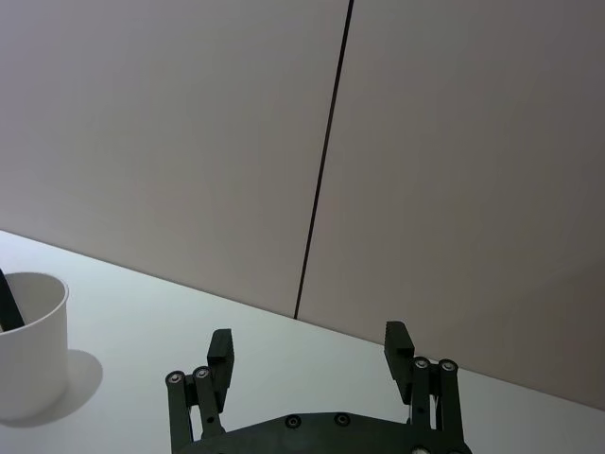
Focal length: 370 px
Find the depth of point 473,62. (in mm) Leave out the unit.
331

In terms of distance from the camera, does point 282,315 exceed point 410,35? Yes or no?
Yes

How far from the camera would you say point 429,218 is, in mm? Leave out the unit.
411

what depth is point 154,381 at
(in mm) Leave out the unit.
417

What is the distance between point 410,35 and point 473,62, measured point to point, in mm? Leave out the unit.
61

What's the distance to point 152,74 from the camera position, in mm? Leave out the unit.
420

What distance separates point 550,349 from the camera, in mm? Leave out the unit.
455

